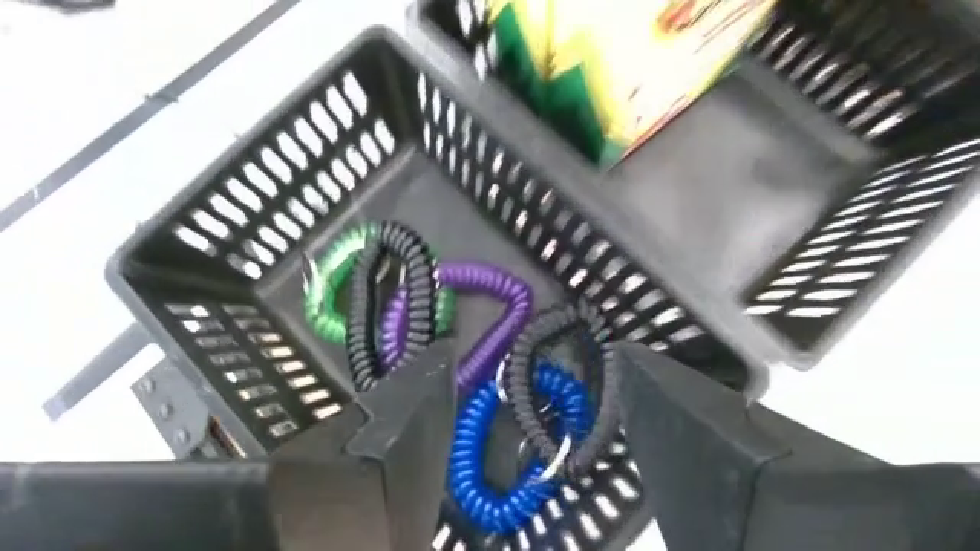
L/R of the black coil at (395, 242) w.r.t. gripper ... left
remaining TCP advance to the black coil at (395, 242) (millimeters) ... 66
